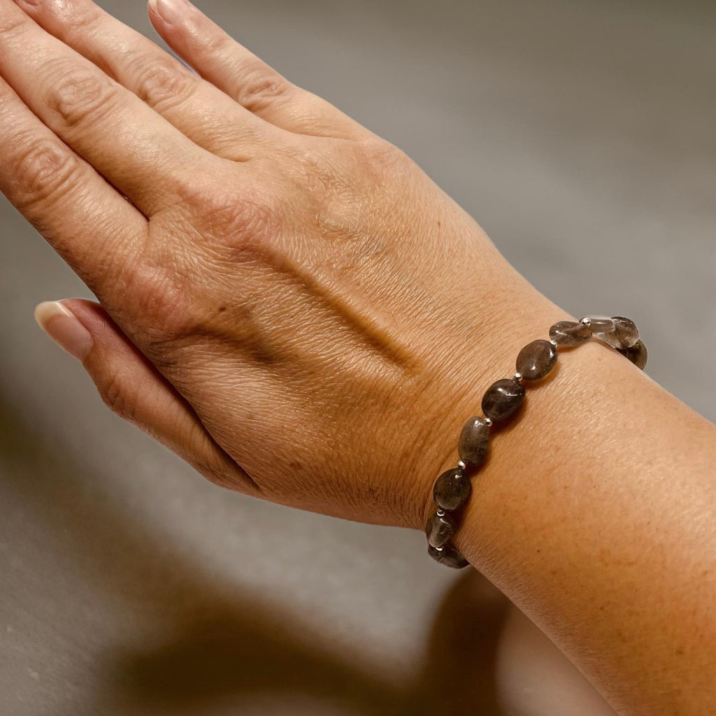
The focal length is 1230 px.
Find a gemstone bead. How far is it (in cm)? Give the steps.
Pixel: (473, 441)
Endpoints: (470, 464), (477, 416)
Apparent size = √((477 − 470)² + (464 − 416)²) = 49 px
Actual size ≈ 1.0 cm
Depth = focal length × actual size / apparent size = 1230 × 1.0 / 49 = 25.1 cm
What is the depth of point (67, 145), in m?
0.303
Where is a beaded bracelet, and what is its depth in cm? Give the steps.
Pixel: (507, 406)
Endpoints: (425, 533), (599, 316)
Apparent size = √((599 − 425)² + (533 − 316)²) = 278 px
Actual size ≈ 6.0 cm
Depth = focal length × actual size / apparent size = 1230 × 6.0 / 278 = 26.5 cm
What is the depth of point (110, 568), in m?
0.314
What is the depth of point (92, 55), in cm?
32.4
